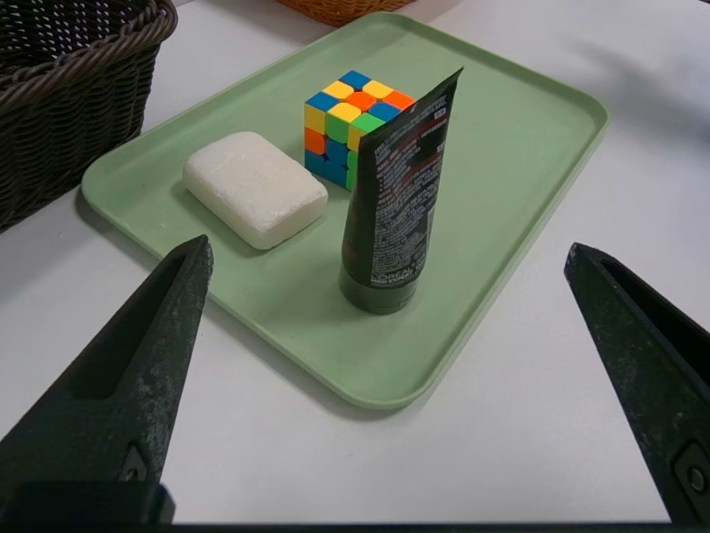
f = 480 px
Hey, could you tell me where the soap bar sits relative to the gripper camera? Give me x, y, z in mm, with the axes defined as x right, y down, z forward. (-61, -51, 300)
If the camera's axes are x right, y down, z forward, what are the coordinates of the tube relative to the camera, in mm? (19, -32, 216)
